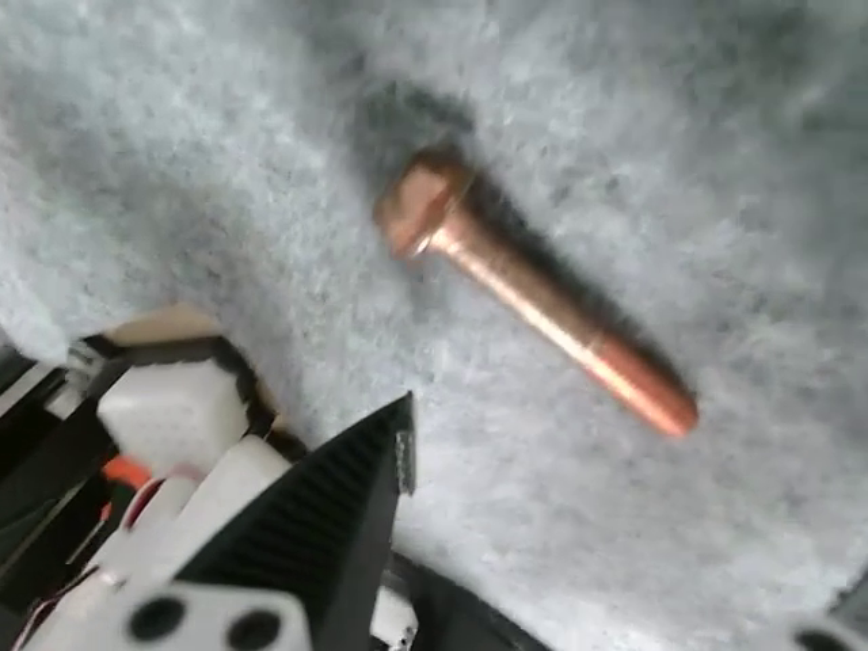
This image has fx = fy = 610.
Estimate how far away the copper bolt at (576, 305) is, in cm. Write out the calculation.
Physical size ≈ 6.6 cm
Edge pixels: (394, 184), (676, 372)
Size in the image = sqrt((676 - 394)^2 + (372 - 184)^2) = 339 px
Depth = focal length * physical size / size in the image = 610 * 6.6 / 339 = 11.9 cm
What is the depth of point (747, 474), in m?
0.132
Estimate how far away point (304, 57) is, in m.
0.106
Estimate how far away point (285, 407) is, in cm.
18.6
